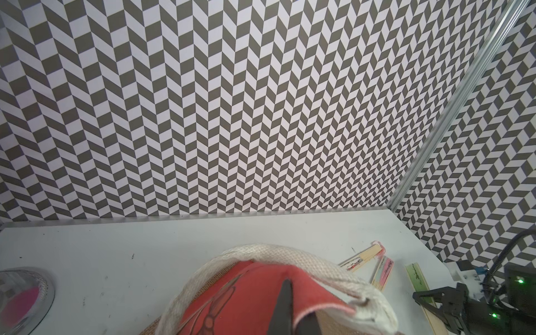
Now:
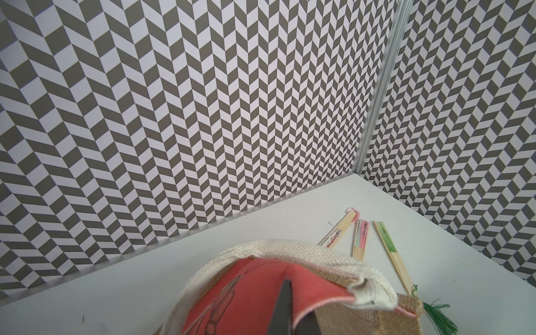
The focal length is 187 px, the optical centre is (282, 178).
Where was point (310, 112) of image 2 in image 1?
[359, 138]
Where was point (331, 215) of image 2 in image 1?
[355, 242]
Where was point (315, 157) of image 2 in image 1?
[352, 181]
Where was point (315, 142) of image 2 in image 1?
[356, 167]
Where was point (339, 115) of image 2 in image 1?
[387, 148]
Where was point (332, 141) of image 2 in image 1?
[374, 171]
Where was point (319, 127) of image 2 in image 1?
[364, 154]
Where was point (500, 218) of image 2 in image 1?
out of view
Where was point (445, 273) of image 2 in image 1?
out of view
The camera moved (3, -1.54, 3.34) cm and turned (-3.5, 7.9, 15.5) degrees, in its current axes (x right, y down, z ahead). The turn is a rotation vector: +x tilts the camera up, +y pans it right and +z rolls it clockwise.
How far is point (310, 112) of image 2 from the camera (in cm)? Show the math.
Match in image 1: (359, 138)
Lens distortion: small
Corrected for the turn = (359, 138) rotated by (3.5, -7.9, -15.5) degrees = (317, 113)
Parallax in x = 317 - 310 = 7 px, too small to triangulate
Depth ≈ 58.1 cm
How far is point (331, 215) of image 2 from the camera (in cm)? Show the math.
Match in image 1: (355, 242)
Lens distortion: small
Corrected for the turn = (355, 242) rotated by (3.5, -7.9, -15.5) degrees = (338, 210)
Parallax in x = 338 - 331 = 7 px, too small to triangulate
Depth ≈ 60.9 cm
